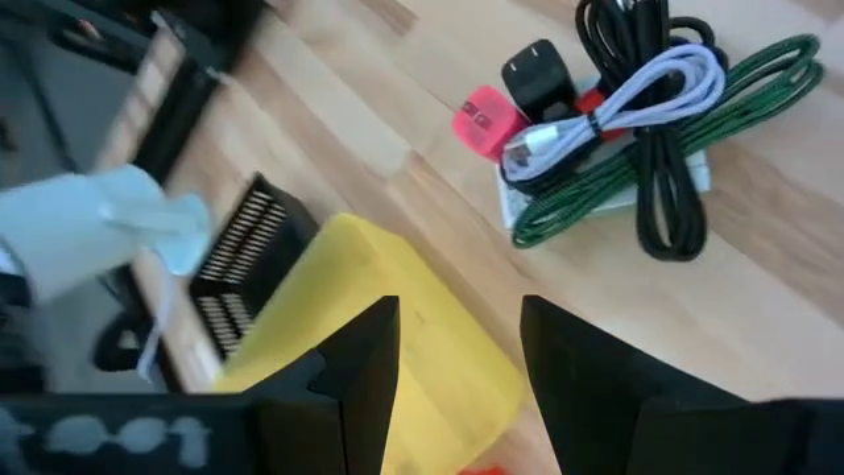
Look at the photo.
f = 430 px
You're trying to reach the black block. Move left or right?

right

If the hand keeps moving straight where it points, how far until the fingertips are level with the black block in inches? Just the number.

6.0

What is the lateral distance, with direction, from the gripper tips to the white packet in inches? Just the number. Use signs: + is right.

5.2

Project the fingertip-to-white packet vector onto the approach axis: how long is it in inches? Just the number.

5.0

